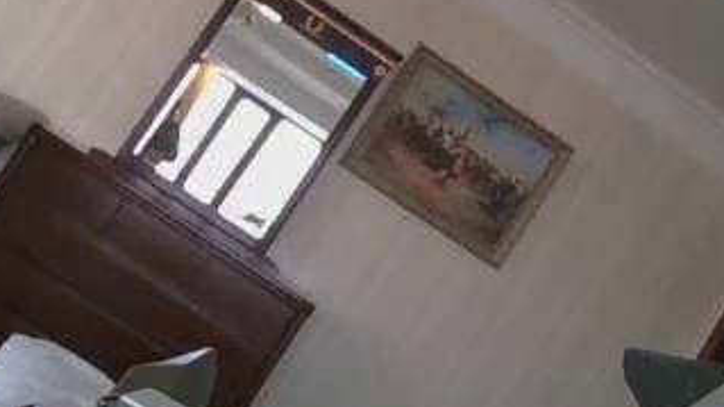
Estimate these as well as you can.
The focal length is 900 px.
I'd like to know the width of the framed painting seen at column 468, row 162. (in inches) That'd be about 31.5 inches.
